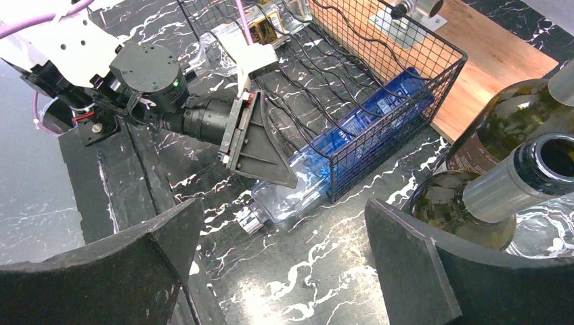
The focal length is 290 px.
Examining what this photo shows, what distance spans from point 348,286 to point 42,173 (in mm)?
556

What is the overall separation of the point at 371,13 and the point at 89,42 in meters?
0.47

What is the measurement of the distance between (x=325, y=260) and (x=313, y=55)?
0.36m

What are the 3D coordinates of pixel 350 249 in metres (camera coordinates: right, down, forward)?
(0.087, 0.115, 0.402)

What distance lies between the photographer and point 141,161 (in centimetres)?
50.8

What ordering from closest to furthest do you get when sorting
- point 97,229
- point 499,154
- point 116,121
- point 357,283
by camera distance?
1. point 499,154
2. point 357,283
3. point 97,229
4. point 116,121

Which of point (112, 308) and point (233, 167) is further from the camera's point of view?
point (233, 167)

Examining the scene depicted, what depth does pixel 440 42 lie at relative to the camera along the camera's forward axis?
50.6cm

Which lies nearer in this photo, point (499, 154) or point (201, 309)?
point (499, 154)

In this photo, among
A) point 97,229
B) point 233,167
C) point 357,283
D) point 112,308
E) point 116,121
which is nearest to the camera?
point 112,308

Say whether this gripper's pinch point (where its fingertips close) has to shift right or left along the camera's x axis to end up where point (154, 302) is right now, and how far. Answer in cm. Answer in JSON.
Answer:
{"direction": "left", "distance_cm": 4.2}

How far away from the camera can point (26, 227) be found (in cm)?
48.1

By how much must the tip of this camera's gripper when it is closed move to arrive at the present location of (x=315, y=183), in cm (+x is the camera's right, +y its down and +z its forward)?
(3.9, 0.5, 24.5)

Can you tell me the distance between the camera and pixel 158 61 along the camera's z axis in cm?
29.8

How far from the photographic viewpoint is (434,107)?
0.41 meters

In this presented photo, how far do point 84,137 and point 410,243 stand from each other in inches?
23.89

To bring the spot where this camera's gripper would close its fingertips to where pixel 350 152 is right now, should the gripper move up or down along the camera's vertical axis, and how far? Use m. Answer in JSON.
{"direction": "up", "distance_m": 0.035}

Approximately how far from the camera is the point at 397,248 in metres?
0.11

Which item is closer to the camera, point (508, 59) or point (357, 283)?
point (357, 283)

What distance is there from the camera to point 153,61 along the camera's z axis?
0.30 meters

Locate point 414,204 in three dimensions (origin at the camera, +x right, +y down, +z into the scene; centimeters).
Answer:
(10.5, 3.3, 24.3)

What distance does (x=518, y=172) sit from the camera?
5.46 inches

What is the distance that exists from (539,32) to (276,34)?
452mm

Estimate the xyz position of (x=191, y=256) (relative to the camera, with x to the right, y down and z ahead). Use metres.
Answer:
(-0.043, 0.041, 0.131)

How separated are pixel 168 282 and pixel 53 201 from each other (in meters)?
0.52

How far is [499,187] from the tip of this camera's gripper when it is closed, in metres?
0.12

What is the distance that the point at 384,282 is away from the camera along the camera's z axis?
0.12 m
